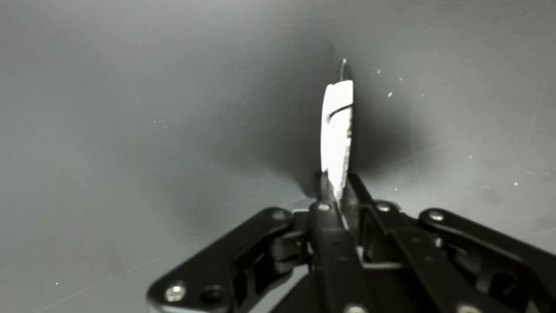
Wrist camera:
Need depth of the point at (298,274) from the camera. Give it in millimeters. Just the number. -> 195
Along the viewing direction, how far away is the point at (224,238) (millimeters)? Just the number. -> 107
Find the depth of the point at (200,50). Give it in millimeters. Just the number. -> 161
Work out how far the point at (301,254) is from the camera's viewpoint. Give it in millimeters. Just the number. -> 124
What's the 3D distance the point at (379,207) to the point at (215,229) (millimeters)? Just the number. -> 104
